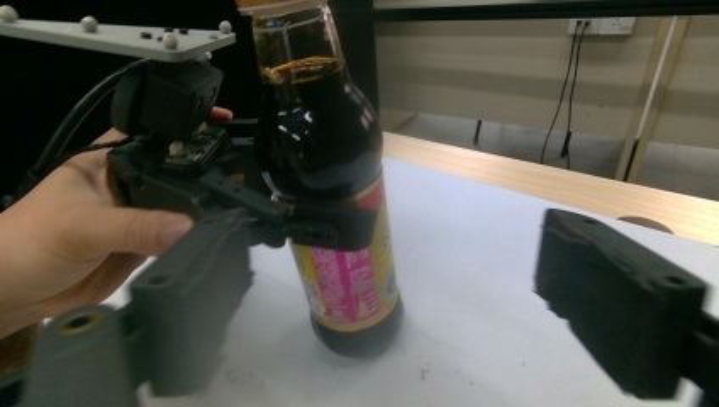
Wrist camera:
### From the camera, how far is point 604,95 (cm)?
Around 125.9 cm.

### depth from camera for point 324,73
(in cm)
Roughly 15.7 cm from the viewpoint.

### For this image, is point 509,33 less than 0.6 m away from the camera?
no

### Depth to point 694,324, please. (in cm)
It's roughly 6.2 cm from the lens.

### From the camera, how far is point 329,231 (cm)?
Depth: 16.8 cm.

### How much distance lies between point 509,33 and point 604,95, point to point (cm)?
About 39.4 cm, straight-line.

